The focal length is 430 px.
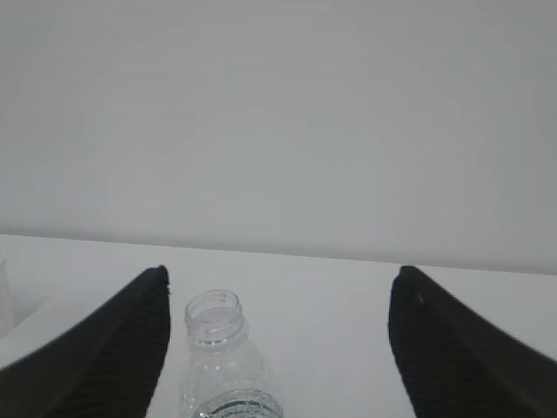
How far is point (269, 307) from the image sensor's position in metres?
0.491

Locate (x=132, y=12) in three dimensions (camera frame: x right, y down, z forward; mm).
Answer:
(-171, -209, 497)

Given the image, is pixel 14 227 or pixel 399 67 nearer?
pixel 399 67

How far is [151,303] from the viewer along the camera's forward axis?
102mm

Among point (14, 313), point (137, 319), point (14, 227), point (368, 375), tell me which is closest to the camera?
point (137, 319)

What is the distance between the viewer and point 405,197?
0.539 meters

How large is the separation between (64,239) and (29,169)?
125 millimetres

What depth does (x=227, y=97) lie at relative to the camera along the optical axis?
53.0 centimetres

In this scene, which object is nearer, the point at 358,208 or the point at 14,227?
the point at 358,208

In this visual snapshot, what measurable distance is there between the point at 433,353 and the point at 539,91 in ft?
1.471

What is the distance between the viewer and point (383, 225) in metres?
0.563

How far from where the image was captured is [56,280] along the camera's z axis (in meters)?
0.590

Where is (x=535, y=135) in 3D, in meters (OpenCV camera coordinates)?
(0.277, -0.063, 0.468)

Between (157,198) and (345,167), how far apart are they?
0.282 m

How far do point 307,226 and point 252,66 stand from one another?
8.84 inches

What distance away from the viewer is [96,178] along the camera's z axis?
2.109 feet

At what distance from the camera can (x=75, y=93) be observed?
1.910ft

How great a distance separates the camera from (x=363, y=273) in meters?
0.539

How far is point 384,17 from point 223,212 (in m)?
0.331

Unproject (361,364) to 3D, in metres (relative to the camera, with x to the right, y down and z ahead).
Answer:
(0.076, 0.159, 0.400)

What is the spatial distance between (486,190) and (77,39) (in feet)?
1.745

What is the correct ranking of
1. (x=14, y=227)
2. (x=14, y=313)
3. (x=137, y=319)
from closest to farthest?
(x=137, y=319) → (x=14, y=313) → (x=14, y=227)
